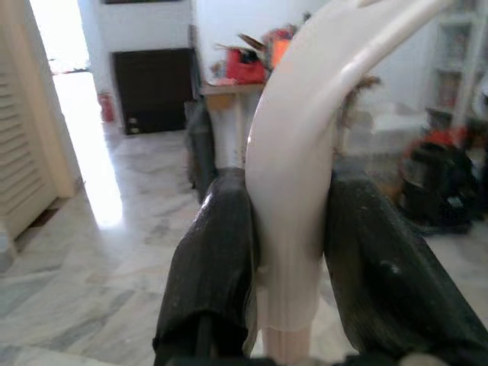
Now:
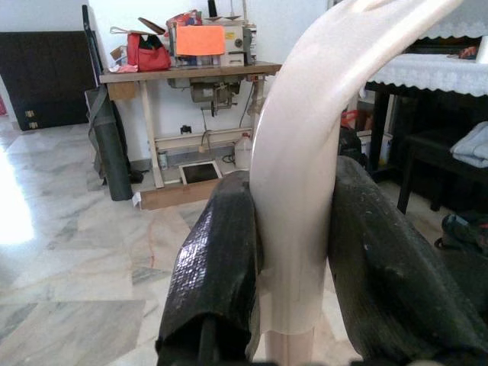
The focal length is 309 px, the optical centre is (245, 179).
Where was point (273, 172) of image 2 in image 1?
moved
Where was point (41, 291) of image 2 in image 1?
[138, 281]
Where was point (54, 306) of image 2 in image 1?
[148, 295]
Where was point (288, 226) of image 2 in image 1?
moved
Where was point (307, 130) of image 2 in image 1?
moved
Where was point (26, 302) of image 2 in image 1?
[126, 288]
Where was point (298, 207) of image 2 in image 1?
moved
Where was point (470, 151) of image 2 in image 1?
out of view
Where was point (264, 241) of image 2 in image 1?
on the gripper
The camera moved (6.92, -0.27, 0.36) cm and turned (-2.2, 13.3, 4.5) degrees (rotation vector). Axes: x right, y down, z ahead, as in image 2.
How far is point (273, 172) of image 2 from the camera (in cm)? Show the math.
In image 1: it moved, so can't triangulate
Depth by eye ≈ 7.0 cm
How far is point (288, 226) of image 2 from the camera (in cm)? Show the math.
In image 1: it moved, so can't triangulate
Depth by eye ≈ 7.4 cm
